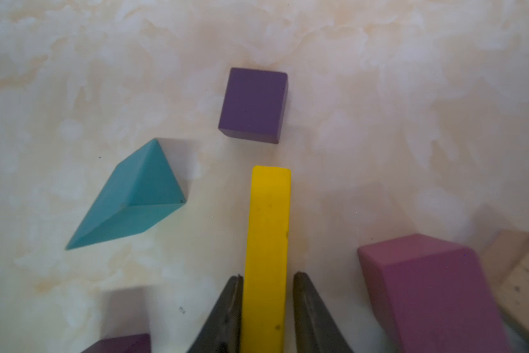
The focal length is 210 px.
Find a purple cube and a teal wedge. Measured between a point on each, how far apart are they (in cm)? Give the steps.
Purple cube: at (253, 106), depth ≈ 10.3 cm
Teal wedge: at (135, 197), depth ≈ 8.7 cm
Offset in the image plane ≈ 6.0 cm
Depth offset = 10.3 - 8.7 = 1.6 cm
Straight-line distance = √(offset in the image plane² + depth offset²) = √(6.0² + 1.6²) = 6.2 cm
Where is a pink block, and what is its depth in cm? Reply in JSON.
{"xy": [433, 290], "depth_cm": 6.8}
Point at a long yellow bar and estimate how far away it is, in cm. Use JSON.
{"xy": [268, 239], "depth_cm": 8.5}
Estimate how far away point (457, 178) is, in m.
0.098
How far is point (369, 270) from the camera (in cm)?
8.5
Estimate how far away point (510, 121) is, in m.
0.099
